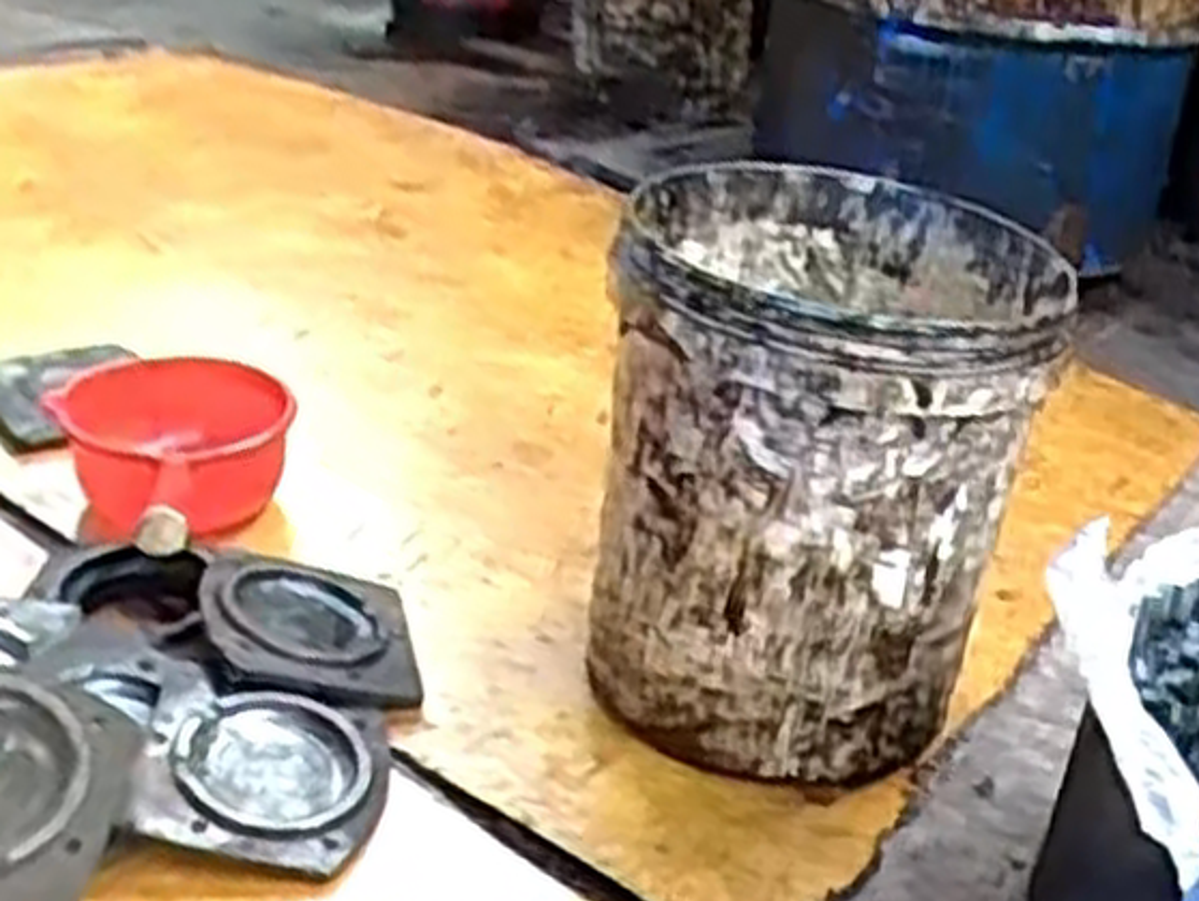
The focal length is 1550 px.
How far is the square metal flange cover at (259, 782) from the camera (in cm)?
99.7
